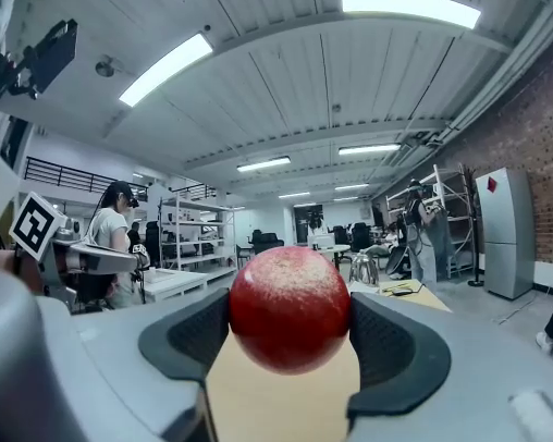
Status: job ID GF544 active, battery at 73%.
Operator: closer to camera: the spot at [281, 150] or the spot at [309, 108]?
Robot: the spot at [309, 108]
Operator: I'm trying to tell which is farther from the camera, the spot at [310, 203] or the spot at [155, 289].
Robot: the spot at [310, 203]
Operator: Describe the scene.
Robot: A gripper holds a shiny round fruit above a table in a large, brightly lit workspace. People stand at work areas on both sides, with shelves and chairs in the background. A fridge stands near a brick wall on the right.
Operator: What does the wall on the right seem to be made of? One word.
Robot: Brick
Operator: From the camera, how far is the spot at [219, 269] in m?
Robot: ~3.93 m
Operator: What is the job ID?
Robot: The job ID is GF544.
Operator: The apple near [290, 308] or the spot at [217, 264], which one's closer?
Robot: the apple near [290, 308]
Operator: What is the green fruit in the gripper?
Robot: It's red, not green; it looks like an apple.
